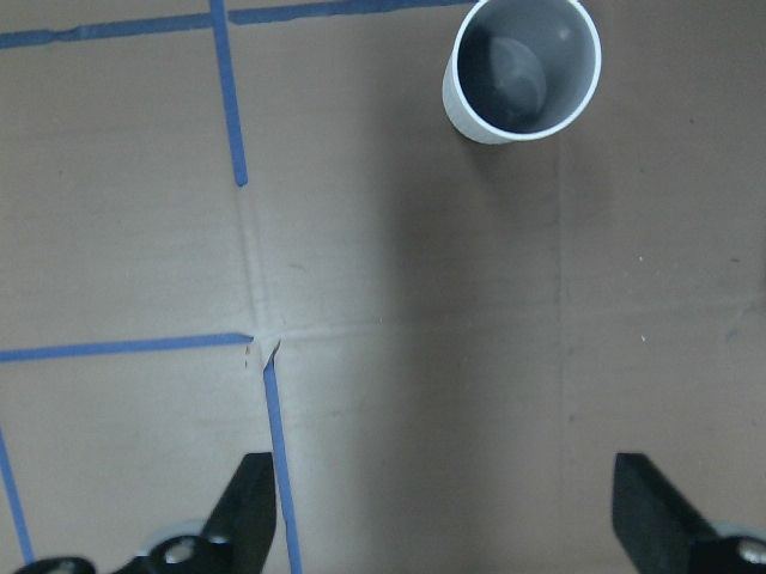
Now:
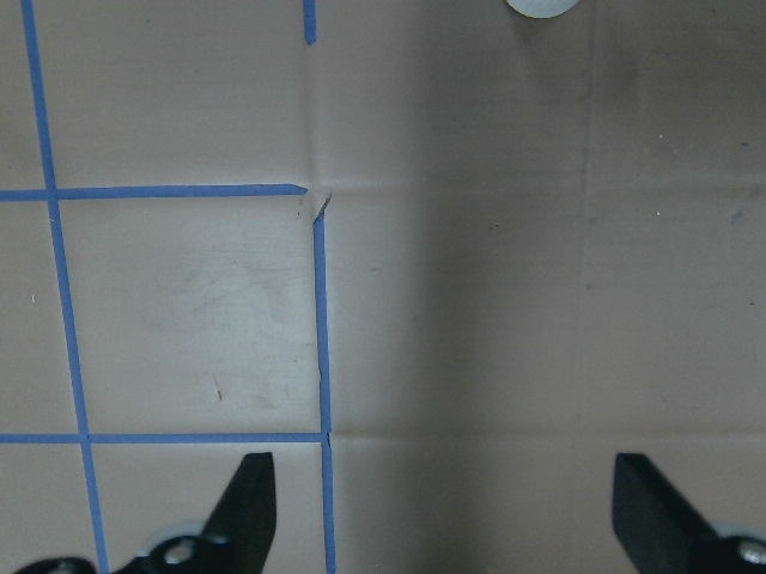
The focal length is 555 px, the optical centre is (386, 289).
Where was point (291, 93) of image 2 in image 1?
[227, 238]
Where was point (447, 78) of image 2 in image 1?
[397, 211]
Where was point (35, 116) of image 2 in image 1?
out of view
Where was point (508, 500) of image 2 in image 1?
out of view
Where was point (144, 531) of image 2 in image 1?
out of view
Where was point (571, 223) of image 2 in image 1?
[547, 355]
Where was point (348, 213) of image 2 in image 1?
[301, 359]
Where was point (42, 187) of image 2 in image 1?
out of view
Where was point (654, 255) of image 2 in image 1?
[641, 383]
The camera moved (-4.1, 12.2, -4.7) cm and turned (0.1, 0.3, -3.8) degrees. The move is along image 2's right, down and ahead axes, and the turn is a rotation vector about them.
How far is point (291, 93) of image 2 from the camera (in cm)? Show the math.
Same point in image 1: (227, 238)
Lens distortion: small
Without the rotation = (227, 238) rotated by (-0.1, -0.3, 3.8) degrees = (228, 228)
Shift in y = 228 − 93 = 135 px
Pixels from centre = 228 − 289 = -61 px
Depth = (focal length × move down − pixels from centre × move ahead) / shift = (555 × 12.2 − (-61) × (-4.7)) / 135 = (6771 − 286.7) / 135 = 6484.3 / 135 = 48.0 cm
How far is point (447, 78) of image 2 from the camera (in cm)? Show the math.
Same point in image 1: (397, 211)
Lens distortion: small
Without the rotation = (397, 211) rotated by (-0.1, -0.3, 3.8) degrees = (399, 213)
Shift in y = 213 − 78 = 135 px
Pixels from centre = 213 − 289 = -76 px
Depth = (focal length × move down − pixels from centre × move ahead) / shift = (555 × 12.2 − (-76) × (-4.7)) / 135 = (6771 − 357.2) / 135 = 6413.8 / 135 = 47.5 cm
